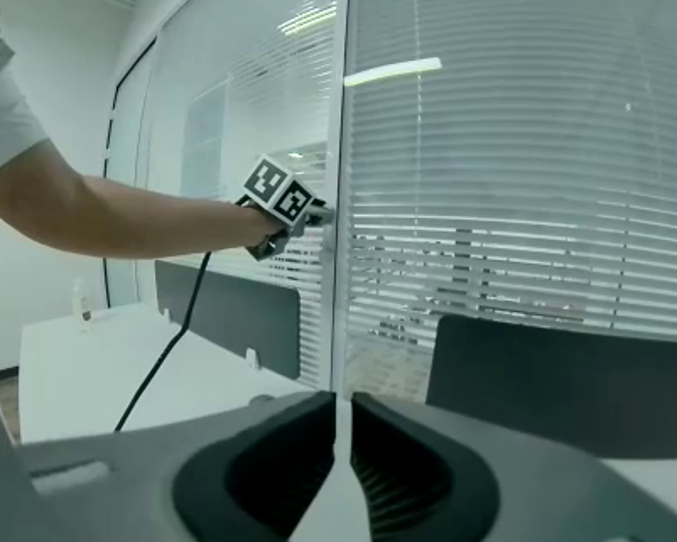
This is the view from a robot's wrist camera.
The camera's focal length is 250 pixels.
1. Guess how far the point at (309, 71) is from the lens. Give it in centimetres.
Looks like 53.9 cm.
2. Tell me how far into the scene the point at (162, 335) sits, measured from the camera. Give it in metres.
The camera is 0.789 m from the point at (162, 335).
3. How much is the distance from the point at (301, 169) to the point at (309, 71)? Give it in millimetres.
I'd say 262 mm.
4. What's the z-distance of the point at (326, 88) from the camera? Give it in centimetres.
Estimated at 52.1 cm.
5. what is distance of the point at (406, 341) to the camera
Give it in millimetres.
Roughly 489 mm from the viewpoint.
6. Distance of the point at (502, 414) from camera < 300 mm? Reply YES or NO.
NO
